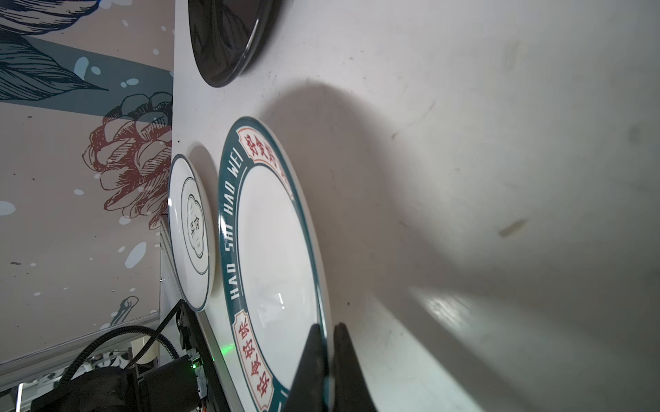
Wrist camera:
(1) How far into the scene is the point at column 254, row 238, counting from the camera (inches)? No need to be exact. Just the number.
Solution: 7
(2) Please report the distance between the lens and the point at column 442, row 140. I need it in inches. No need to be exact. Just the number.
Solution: 3
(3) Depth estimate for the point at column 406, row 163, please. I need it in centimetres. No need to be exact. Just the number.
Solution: 9
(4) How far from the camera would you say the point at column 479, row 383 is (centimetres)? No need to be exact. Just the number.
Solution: 8
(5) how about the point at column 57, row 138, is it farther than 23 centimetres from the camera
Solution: Yes.
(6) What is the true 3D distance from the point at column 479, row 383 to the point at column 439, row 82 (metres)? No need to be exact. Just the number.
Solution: 0.10
